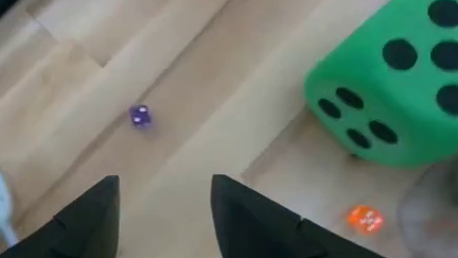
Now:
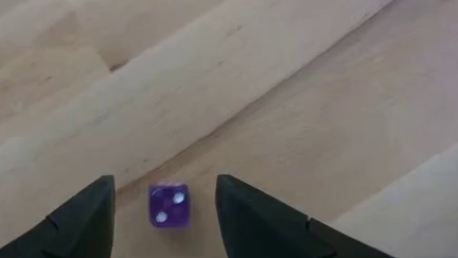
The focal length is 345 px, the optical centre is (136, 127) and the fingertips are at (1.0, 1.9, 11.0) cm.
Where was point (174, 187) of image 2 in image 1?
[140, 106]
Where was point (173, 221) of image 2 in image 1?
[143, 120]
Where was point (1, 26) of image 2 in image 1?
[46, 59]
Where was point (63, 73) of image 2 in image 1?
[80, 73]
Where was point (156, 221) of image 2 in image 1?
[134, 121]
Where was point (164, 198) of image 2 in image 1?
[137, 110]
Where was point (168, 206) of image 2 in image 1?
[139, 114]
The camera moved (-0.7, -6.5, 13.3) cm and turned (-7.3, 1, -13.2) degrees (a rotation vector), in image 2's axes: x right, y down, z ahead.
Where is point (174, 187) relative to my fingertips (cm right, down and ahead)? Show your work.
In image 1: (140, 106)
Lens distortion: small
Without the rotation = (140, 106) rotated by (7.3, -1, 13.2) degrees = (144, 62)
Disparity in y = 62 - 187 = -125 px
Pixels from centre = 62 - 127 = -65 px
Depth = (focal length × move down - pixels from centre × move ahead) / disparity = (345 × (-6.5) - (-65) × 13.3) / (-125) = (-2242.5 - (-864.5)) / (-125) = -1378 / (-125) = 11.0 cm
Right of the camera = (x - centre x) × depth / focal length = (174 - 136) × 11.0 / 345 = 1.2 cm
Down from the camera = (y - centre y) × depth / focal length = (187 - 127) × 11.0 / 345 = 1.9 cm
From the fingertips = (right, down, depth) - fingertips = (1.2, 1.9, 11.0) - (1.0, 1.9, 11.0) = (0.2, 0.0, 0.0) cm
If I closed now, would that point be between the fingertips? yes
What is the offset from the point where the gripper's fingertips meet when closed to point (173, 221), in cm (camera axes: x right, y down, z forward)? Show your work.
In image 1: (143, 120)
Lens distortion: small
Without the rotation = (143, 120) rotated by (7.3, -1, 13.2) degrees = (144, 77)
Disparity in y = 77 - 221 = -144 px
Pixels from centre = 77 - 127 = -50 px
Depth = (focal length × move down - pixels from centre × move ahead) / disparity = (345 × (-6.5) - (-50) × 13.3) / (-144) = (-2242.5 - (-665)) / (-144) = -1577.5 / (-144) = 11.0 cm
Right of the camera = (x - centre x) × depth / focal length = (173 - 136) × 11.0 / 345 = 1.2 cm
Down from the camera = (y - centre y) × depth / focal length = (221 - 127) × 11.0 / 345 = 3.0 cm
From the fingertips = (right, down, depth) - fingertips = (1.2, 3.0, 11.0) - (1.0, 1.9, 11.0) = (0.2, 1.1, 0.0) cm
If I closed now, would that point be between the fingertips? maybe
